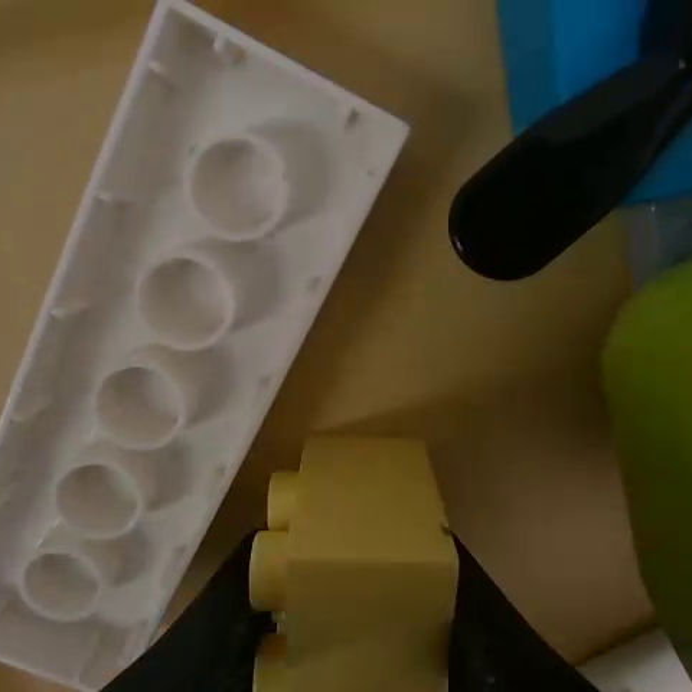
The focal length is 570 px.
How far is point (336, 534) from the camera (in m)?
0.07
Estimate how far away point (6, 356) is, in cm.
9.2
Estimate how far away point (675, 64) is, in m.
0.06
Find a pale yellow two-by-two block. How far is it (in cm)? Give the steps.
Pixel: (353, 562)
Endpoints: (251, 564), (457, 564)
Span in the image = 457 - 251 = 206 px
Physical span ≈ 2.5 cm
Distance = focal length * physical span / span in the image = 570 * 2.5 / 206 = 6.9 cm
